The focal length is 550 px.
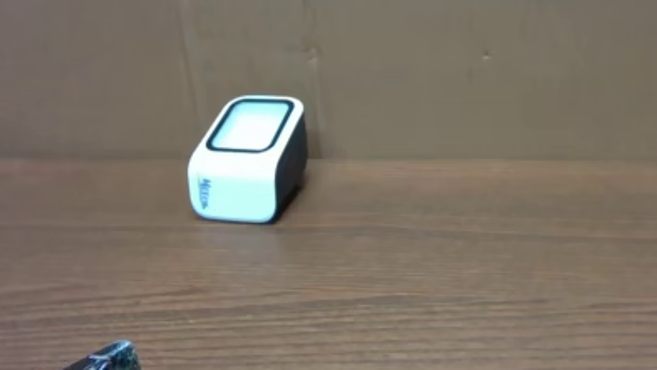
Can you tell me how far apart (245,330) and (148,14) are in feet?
1.351

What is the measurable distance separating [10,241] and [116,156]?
0.206m

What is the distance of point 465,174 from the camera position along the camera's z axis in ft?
1.928

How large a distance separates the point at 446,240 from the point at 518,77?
0.731ft

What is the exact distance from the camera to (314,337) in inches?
14.93

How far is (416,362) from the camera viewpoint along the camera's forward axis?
13.58 inches

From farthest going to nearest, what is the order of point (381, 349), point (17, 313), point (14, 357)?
1. point (17, 313)
2. point (14, 357)
3. point (381, 349)

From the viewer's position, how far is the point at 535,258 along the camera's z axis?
0.431 meters

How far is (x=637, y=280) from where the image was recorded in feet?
1.273

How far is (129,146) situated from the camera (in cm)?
72.5

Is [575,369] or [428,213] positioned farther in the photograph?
[428,213]

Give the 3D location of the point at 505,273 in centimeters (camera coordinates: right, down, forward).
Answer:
(14.0, 7.1, 41.7)

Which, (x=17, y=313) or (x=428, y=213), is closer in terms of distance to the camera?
(x=17, y=313)

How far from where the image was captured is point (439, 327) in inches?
14.61

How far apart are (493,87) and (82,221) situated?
449 millimetres

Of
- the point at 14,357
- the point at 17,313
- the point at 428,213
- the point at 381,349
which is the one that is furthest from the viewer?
the point at 428,213

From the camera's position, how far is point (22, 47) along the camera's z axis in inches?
27.54

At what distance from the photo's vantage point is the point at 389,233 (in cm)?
49.3

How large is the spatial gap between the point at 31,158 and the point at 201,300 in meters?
0.449

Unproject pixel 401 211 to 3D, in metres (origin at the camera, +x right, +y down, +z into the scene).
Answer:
(0.072, 0.026, 0.527)

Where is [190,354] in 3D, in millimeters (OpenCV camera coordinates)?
(-90, 113, 380)

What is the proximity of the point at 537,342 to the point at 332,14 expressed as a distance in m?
0.404

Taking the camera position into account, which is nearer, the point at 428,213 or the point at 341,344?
the point at 341,344
